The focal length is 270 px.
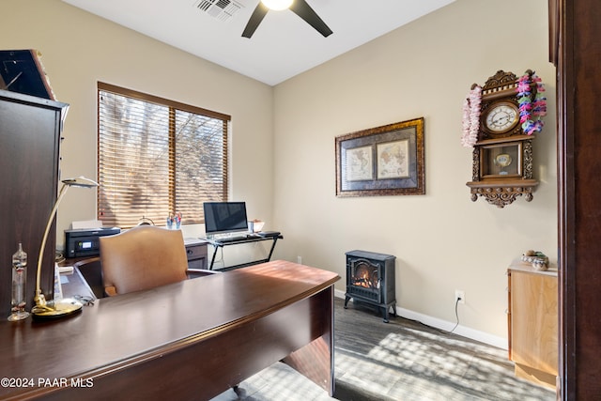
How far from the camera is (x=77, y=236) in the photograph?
7.89 ft

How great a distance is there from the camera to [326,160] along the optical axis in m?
3.69

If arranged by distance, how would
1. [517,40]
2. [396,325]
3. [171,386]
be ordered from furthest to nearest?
[396,325]
[517,40]
[171,386]

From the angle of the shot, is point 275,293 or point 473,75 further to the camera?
point 473,75

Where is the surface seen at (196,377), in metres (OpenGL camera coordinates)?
(-0.40, -0.68, -1.04)

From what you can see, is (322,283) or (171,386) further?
(322,283)

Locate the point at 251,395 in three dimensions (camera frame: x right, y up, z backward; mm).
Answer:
(-317, -1258, -1751)

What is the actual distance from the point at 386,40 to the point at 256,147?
2.25m

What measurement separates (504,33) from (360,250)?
246 centimetres

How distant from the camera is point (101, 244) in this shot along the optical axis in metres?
1.75

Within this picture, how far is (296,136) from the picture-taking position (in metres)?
4.10

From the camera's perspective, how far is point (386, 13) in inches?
108

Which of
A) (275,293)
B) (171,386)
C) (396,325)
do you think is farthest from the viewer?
(396,325)

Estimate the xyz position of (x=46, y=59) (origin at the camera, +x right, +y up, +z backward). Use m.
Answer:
(-2.36, 1.31, -2.52)

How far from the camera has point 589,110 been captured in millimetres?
537

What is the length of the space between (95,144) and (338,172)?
2.71 m

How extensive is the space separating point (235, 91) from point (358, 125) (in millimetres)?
1909

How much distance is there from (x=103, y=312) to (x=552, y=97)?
10.3ft

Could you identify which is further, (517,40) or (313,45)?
(313,45)

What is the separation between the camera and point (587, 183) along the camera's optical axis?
0.54m

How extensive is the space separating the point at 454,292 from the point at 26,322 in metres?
2.93

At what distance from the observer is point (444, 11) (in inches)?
104

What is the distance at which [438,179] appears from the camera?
2674 mm
